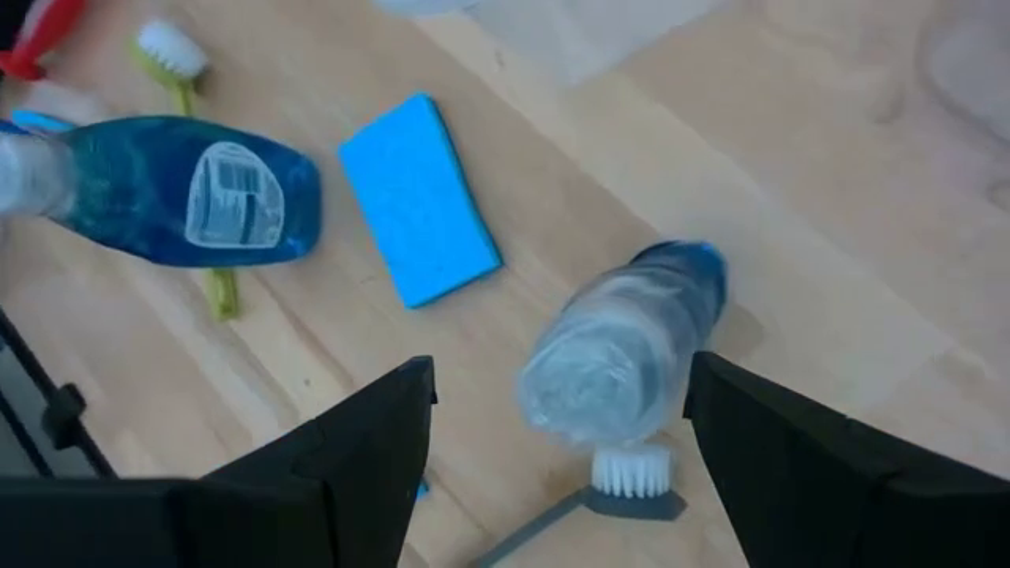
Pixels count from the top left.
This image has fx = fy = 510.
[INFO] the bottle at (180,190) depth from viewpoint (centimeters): 23.6
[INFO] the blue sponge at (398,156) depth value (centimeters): 28.0
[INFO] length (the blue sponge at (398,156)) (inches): 4.1
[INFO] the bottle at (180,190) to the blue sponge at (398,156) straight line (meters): 0.106
